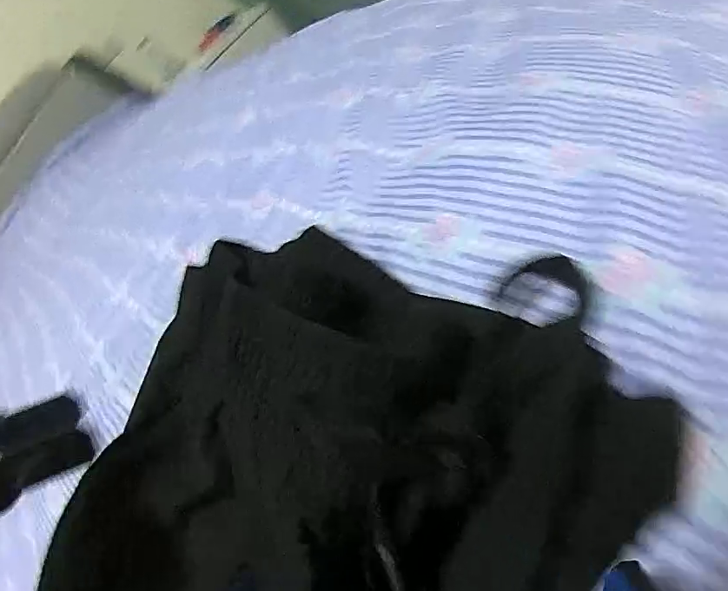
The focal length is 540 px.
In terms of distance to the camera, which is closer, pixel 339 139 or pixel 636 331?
pixel 636 331

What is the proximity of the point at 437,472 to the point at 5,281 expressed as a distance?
131.7 centimetres

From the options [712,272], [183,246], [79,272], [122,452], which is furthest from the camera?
[79,272]

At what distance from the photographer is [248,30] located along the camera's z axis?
1.753m

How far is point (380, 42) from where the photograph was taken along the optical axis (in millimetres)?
448

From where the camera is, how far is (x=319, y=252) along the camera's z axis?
251 mm

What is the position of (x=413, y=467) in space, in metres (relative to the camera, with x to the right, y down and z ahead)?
(0.013, 0.048, 0.143)

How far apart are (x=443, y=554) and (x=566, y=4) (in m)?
0.355

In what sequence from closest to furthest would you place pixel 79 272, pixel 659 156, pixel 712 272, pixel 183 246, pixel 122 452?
pixel 712 272
pixel 659 156
pixel 122 452
pixel 183 246
pixel 79 272

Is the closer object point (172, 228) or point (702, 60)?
point (702, 60)

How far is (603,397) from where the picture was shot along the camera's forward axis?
5.50 inches

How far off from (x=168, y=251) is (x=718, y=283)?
40.8 centimetres

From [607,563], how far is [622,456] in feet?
0.099

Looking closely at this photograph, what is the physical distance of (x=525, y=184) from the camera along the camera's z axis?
8.80 inches

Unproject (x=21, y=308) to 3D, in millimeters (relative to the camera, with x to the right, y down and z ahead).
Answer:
(-653, -16, 876)

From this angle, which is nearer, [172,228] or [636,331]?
[636,331]

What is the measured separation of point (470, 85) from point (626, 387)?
0.731 feet

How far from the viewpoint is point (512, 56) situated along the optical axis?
0.991ft

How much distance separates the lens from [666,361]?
0.470 ft

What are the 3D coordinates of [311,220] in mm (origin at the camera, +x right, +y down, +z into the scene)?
(-31, -44, 309)

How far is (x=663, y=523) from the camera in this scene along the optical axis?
114 mm

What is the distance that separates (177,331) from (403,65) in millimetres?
250

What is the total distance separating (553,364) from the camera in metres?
0.149
